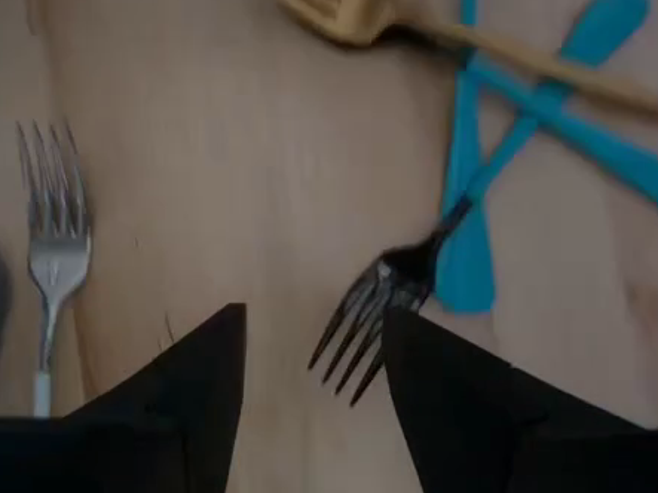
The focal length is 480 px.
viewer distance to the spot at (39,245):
150 millimeters
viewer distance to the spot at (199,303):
156 millimeters
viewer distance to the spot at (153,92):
162 millimeters
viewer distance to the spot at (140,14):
165 millimeters
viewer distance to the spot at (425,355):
85 millimeters
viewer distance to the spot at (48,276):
149 millimeters
